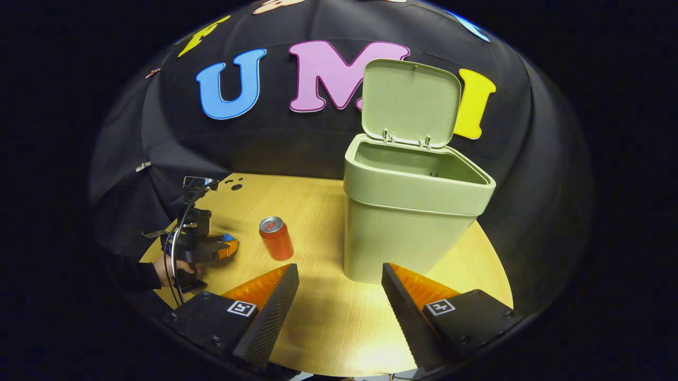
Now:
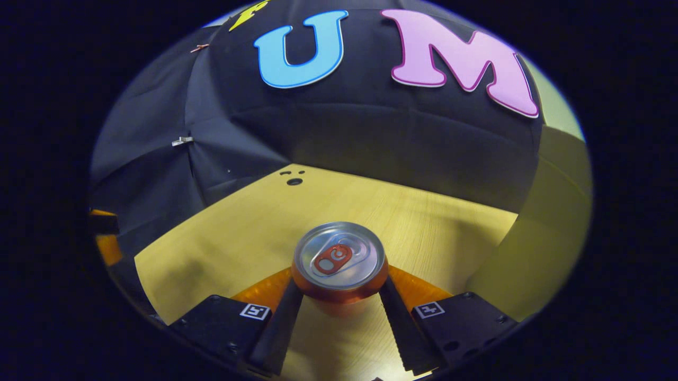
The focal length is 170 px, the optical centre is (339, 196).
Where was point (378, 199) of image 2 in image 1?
[295, 190]
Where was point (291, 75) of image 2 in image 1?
[225, 110]
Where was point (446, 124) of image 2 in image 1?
[330, 133]
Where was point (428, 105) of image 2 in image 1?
[316, 123]
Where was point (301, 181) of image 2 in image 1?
[241, 186]
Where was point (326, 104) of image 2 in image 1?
[250, 129]
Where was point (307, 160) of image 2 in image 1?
[243, 168]
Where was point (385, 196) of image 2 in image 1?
[299, 187]
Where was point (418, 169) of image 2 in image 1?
[319, 166]
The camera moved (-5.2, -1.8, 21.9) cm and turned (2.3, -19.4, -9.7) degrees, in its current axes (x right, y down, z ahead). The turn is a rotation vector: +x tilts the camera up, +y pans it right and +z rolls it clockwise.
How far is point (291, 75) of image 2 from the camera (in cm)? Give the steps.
In image 1: (225, 110)
Lens distortion: too large to triangulate
Depth by eye ≈ 33.5 cm
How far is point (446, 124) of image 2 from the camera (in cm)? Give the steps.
In image 1: (330, 133)
Lens distortion: too large to triangulate
Depth by eye ≈ 29.0 cm
